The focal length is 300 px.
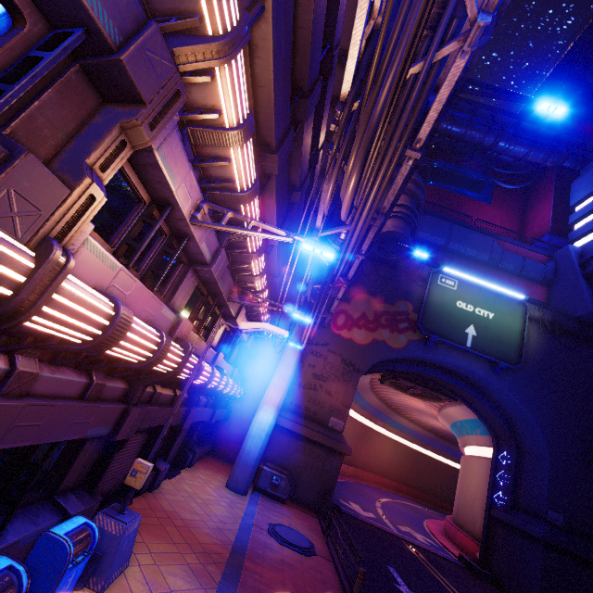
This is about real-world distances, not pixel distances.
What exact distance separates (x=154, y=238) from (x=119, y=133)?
10.8ft

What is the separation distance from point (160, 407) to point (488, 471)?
28393 mm

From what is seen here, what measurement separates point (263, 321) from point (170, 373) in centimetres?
1117

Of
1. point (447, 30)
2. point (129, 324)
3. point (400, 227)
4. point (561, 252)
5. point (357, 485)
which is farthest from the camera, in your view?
point (357, 485)

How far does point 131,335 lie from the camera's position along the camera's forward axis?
5039 mm

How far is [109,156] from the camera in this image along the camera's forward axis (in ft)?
12.4

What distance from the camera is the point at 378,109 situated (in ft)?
15.4

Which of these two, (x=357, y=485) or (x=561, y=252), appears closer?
(x=561, y=252)

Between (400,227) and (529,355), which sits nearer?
(400,227)

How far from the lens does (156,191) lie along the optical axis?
5656mm

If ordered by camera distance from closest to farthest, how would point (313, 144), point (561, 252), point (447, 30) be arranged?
point (447, 30), point (313, 144), point (561, 252)

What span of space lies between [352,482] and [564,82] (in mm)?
62000

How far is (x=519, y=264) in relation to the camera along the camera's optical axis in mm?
26406

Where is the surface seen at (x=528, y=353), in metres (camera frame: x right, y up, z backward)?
(17.20, -4.22, -21.97)

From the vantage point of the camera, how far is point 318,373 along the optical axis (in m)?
20.6

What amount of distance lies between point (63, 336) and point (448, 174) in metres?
48.8

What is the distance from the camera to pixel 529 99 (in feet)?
30.7

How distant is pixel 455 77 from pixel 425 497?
215 ft

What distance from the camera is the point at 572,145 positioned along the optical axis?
37250 mm

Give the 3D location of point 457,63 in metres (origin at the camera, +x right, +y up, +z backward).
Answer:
(2.87, 4.17, -5.30)

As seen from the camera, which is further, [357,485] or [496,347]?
[357,485]

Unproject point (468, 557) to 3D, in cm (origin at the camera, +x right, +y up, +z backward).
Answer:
(1242, -1884, -2142)

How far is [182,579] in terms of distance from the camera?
6934 mm
